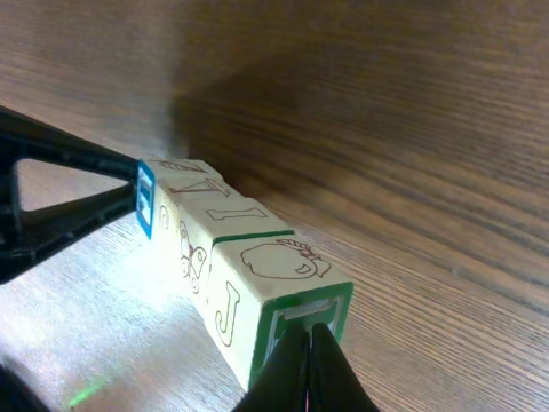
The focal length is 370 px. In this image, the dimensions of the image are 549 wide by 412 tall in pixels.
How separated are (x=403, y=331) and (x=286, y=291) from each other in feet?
0.272

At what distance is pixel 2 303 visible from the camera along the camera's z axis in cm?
39.8

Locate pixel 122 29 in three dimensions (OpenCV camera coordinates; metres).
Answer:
(-0.083, -0.098, 0.210)

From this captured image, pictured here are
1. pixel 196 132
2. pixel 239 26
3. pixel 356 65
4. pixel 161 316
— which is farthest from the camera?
pixel 161 316

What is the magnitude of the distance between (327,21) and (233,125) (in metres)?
0.063

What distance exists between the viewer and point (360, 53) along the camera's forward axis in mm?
136

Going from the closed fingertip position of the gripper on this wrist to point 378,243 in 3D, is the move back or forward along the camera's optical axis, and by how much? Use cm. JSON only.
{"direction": "forward", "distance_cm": 5.2}

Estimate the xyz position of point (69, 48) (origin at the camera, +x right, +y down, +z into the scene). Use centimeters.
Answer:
(-12.9, -9.9, 24.3)

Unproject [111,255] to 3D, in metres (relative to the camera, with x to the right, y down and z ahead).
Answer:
(-0.110, 0.034, 0.262)

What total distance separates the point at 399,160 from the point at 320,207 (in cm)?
4.0

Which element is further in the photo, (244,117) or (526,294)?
(244,117)

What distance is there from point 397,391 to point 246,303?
0.104 m

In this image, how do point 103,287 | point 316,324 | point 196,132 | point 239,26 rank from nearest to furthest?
point 316,324 → point 239,26 → point 196,132 → point 103,287

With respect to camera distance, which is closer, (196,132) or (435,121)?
(435,121)

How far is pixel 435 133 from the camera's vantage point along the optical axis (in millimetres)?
127

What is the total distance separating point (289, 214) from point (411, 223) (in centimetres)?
5.5

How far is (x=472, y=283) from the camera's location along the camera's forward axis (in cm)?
12.8

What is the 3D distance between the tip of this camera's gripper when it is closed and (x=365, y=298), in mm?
69

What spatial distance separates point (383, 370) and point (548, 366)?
2.44 inches

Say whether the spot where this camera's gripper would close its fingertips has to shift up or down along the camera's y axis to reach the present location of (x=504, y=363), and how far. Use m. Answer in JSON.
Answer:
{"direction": "down", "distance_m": 0.023}

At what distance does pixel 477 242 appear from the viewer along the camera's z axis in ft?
0.410

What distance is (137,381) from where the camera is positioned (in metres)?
0.277

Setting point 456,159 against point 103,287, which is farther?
point 103,287

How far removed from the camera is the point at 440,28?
119 millimetres

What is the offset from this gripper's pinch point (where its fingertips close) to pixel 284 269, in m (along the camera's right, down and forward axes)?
(-0.005, -0.018, 0.004)

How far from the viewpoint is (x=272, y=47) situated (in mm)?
158

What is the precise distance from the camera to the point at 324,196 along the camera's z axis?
0.157 meters
